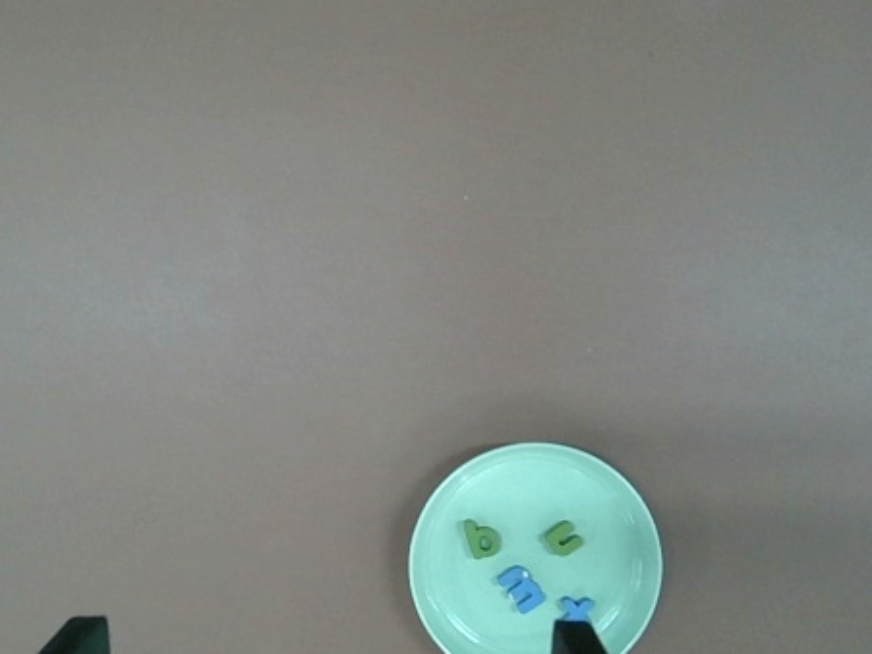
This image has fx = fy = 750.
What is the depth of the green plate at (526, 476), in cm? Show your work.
True size ≈ 20.1 cm
Edge pixels: (418, 611), (652, 515)
Size in pixels = sqrt((652 - 418)^2 + (611 - 515)^2) = 253 px
Depth = focal length * true size / size in pixels = 750 * 20.1 / 253 = 59.6 cm
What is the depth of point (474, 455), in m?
0.621
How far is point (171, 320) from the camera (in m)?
0.625
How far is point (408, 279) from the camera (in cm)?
61.8
